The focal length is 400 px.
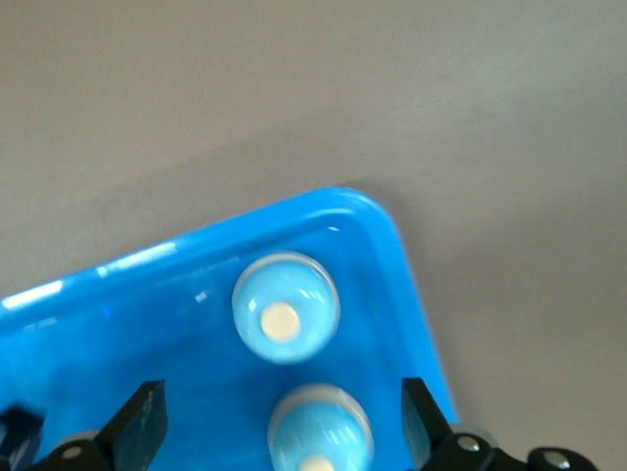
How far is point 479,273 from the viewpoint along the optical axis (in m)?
0.247

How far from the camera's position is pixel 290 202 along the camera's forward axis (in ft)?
0.706

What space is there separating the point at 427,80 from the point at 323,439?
21.4 cm

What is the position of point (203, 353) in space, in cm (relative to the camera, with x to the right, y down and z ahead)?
(-7.1, 7.6, 25.8)

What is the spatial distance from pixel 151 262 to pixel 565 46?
0.264 metres

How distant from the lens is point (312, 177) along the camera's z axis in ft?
0.807

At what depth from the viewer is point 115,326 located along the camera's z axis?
0.257 m

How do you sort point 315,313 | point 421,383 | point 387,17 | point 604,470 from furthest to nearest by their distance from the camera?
point 604,470 > point 387,17 > point 315,313 > point 421,383

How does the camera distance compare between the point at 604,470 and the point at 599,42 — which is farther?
the point at 604,470

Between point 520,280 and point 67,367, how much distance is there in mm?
297

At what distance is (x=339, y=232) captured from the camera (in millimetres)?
243

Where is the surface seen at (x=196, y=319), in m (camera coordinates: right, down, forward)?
(-0.075, 0.053, 0.255)

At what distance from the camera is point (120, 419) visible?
0.389 feet

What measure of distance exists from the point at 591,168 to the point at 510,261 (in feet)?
0.235

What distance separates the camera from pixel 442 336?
0.252 meters

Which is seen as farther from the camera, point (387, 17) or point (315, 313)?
point (387, 17)

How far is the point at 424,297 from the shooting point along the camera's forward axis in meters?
0.250

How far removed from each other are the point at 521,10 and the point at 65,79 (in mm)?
276

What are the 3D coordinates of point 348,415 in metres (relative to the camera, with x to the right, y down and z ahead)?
(0.021, 0.106, 0.234)

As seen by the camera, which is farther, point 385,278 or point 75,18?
point 75,18

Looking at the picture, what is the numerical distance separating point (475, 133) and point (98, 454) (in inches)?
9.26

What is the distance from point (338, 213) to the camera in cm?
21.5

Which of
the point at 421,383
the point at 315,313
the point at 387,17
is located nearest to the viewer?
the point at 421,383
